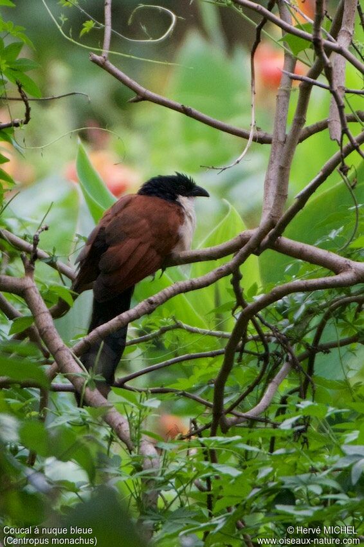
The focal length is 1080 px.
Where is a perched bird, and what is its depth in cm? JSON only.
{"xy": [133, 256], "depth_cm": 205.3}
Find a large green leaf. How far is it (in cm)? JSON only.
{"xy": [224, 285], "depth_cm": 233.3}
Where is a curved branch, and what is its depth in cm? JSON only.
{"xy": [173, 103], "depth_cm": 169.9}
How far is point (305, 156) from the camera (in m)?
2.668
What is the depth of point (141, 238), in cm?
208.8
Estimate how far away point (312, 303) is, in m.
1.575
